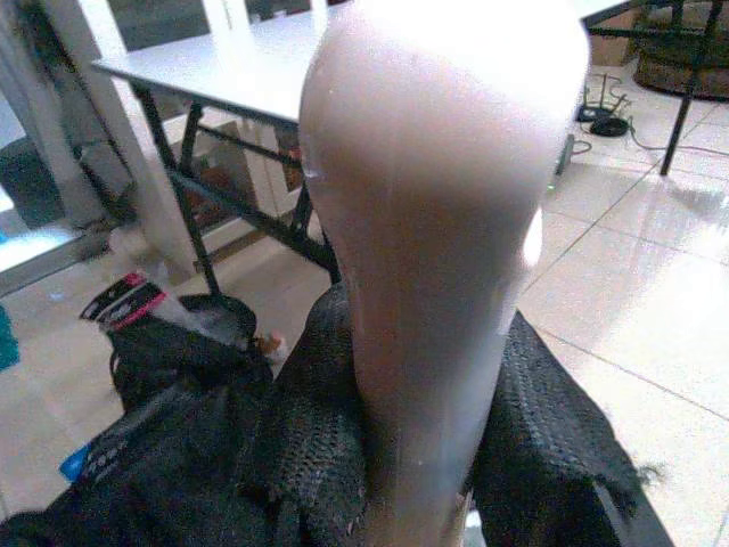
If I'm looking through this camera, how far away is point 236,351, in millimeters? About 865 millimeters.
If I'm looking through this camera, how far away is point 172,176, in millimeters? About 946 millimeters.
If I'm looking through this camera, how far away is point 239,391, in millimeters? About 802 millimeters.
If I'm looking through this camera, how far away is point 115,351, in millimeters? About 821 millimeters.
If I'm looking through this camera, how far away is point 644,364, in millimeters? About 965 millimeters.
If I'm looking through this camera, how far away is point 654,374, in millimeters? About 943 millimeters.
